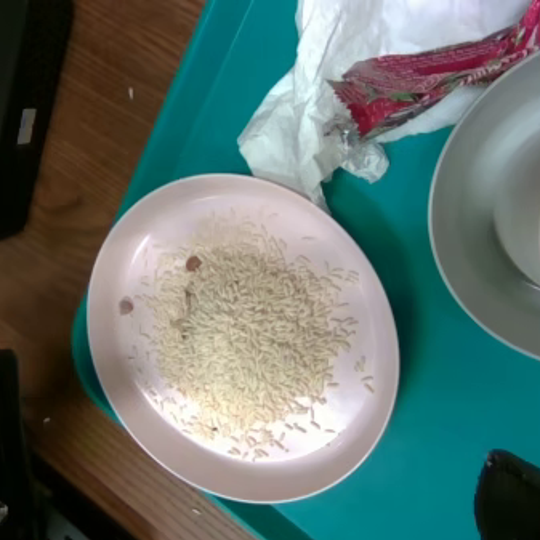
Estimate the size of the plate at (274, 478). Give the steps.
Real size ≈ 18.4 cm
Opposite edges: (243, 177), (243, 500)
Size in the image = 500 - 177 = 323 px
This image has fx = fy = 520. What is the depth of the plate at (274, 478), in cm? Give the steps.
Depth = focal length * real size / size in the image = 520 * 18.4 / 323 = 29.6 cm
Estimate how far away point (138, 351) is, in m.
0.34
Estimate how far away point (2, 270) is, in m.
0.38
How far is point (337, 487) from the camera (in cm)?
29.6
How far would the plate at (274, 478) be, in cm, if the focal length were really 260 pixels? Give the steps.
Depth = focal length * real size / size in the image = 260 * 18.4 / 323 = 14.8 cm
